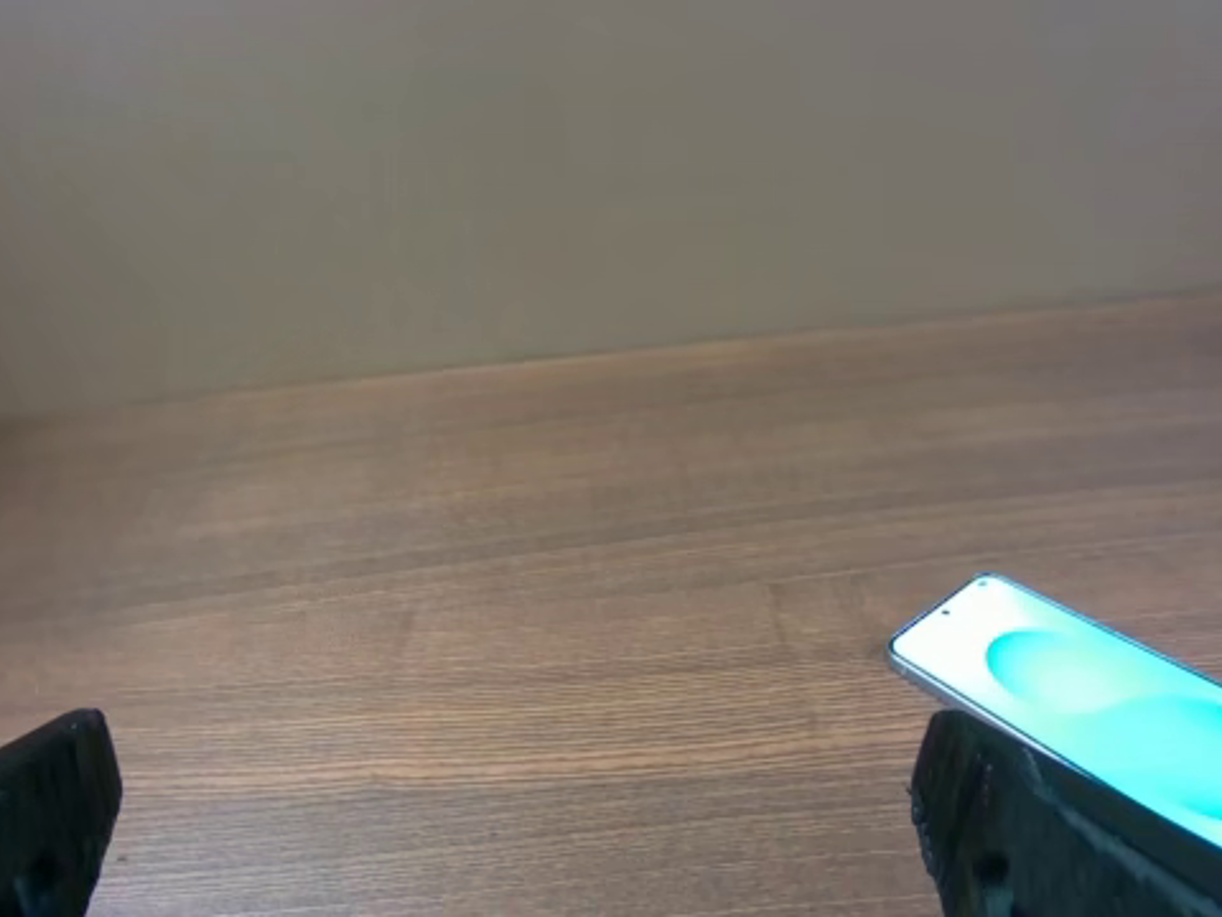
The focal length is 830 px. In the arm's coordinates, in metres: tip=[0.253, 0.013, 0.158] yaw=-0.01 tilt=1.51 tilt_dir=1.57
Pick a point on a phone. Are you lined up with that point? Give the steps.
Phone: at (1200, 752)
Spot straight below the gripper: below the picture
Offset right in the picture ≈ 0.203 m
Offset up in the picture ≈ 0.118 m
Picture right, in the arm's axes = (cos(yaw), sin(yaw)) = (cos(-0.01), sin(-0.01)) = (1.000, -0.010)
Picture up, in the arm's axes = (-sin(yaw), cos(yaw)) = (0.010, 1.000)
Move = offset right · picture right + offset up · picture up = 0.203 · (1.000, -0.010) + 0.118 · (0.010, 1.000) = (0.204, 0.116) m
Goal = tip + move = (0.253, 0.013) + (0.204, 0.116) = (0.457, 0.129) m
Length of the move = √(0.204² + 0.116²) = 0.235 m
Lined up (within 0.02 m)? 0.235 ≥ 0.02, so no
